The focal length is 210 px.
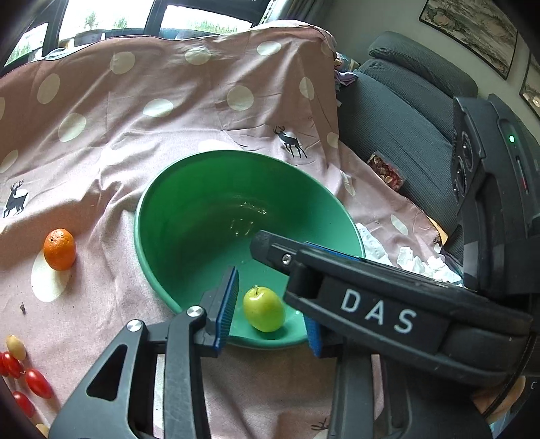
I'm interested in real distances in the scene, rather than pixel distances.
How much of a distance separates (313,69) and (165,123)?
0.42 metres

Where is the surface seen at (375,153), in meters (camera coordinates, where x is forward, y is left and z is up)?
(0.515, -0.297, 0.192)

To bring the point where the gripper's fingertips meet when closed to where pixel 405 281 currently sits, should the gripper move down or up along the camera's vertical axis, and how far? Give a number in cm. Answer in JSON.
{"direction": "up", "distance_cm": 2.2}

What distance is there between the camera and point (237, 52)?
41.9 centimetres

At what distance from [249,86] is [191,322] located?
0.52 m

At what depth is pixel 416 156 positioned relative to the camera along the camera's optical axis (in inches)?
19.86

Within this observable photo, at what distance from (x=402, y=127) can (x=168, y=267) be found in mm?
733

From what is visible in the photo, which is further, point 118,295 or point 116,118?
point 116,118

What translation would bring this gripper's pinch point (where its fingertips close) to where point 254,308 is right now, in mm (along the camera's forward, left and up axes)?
(11, 12, -29)

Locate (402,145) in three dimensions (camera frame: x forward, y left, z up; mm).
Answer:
(524, -415, 237)

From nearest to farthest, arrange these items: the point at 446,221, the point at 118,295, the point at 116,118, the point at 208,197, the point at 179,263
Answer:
the point at 118,295, the point at 179,263, the point at 208,197, the point at 116,118, the point at 446,221

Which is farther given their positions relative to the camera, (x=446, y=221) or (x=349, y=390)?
(x=446, y=221)

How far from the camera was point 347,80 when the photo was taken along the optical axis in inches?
24.12

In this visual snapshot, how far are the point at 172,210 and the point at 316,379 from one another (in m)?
0.22

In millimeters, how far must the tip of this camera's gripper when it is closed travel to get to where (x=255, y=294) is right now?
28

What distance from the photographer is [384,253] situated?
0.33 metres

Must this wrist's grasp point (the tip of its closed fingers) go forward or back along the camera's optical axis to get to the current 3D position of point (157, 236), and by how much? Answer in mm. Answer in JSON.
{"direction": "forward", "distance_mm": 39}

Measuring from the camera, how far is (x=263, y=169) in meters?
0.24

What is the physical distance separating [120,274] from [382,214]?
1.692ft

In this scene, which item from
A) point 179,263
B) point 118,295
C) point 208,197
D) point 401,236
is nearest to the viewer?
point 118,295

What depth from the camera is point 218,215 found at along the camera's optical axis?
9.62 inches

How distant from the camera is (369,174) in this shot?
528mm

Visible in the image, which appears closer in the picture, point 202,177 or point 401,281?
point 401,281

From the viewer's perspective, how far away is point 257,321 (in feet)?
0.46

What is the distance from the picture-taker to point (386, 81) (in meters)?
0.61

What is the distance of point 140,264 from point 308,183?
0.644ft

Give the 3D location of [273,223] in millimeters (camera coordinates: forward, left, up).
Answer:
(263, -3, -2)
